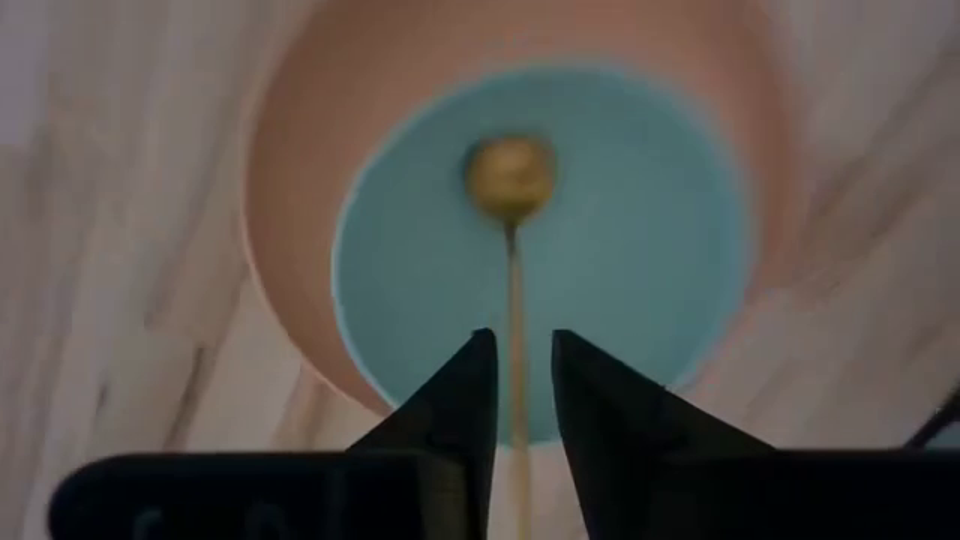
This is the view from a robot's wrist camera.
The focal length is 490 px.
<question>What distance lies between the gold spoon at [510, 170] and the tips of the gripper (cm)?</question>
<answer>10.4</answer>
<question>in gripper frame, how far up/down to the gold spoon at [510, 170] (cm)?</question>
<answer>up by 2.8</answer>
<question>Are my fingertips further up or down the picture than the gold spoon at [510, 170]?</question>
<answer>down</answer>
